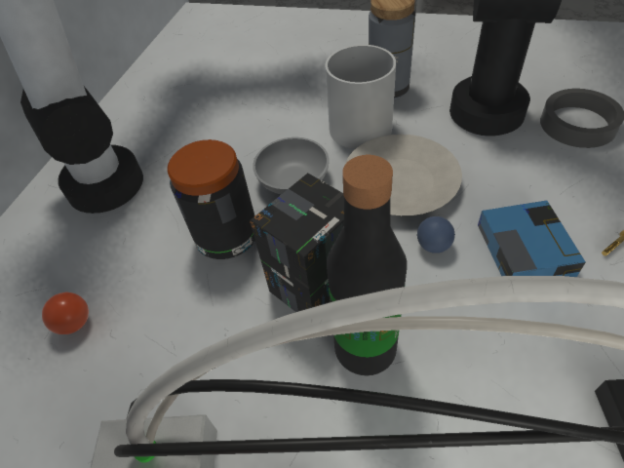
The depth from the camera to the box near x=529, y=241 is 49.6 centimeters.
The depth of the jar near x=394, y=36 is 62.7 centimeters.
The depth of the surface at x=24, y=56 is 46.8 centimeters.
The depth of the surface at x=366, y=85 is 57.0 centimeters.
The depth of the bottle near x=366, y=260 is 32.5 centimeters.
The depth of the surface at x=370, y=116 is 60.6 centimeters.
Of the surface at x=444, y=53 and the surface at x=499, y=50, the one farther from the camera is the surface at x=444, y=53.
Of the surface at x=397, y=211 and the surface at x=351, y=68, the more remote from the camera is the surface at x=351, y=68.
